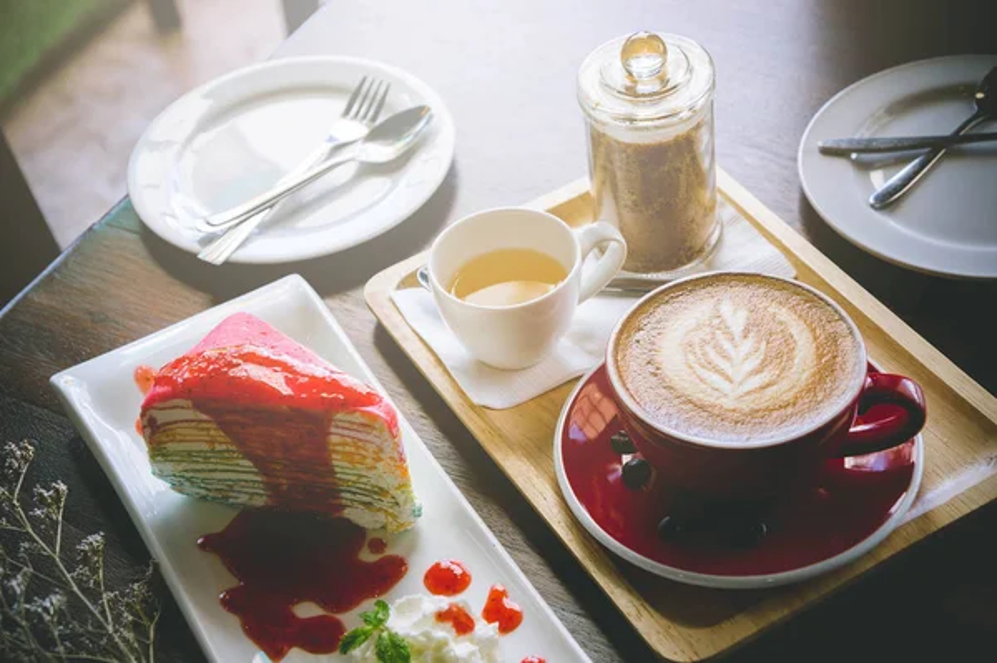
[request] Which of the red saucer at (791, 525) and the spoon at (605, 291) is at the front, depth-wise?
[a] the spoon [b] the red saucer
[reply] b
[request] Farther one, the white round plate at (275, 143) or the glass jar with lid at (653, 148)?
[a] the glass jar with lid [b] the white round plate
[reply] b
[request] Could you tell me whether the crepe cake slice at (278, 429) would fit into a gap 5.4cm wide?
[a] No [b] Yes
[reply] a
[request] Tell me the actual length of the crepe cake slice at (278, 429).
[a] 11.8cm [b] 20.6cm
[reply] a
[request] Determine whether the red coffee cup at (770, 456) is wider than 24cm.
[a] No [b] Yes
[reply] a
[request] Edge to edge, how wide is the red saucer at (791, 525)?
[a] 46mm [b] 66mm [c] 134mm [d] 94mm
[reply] c
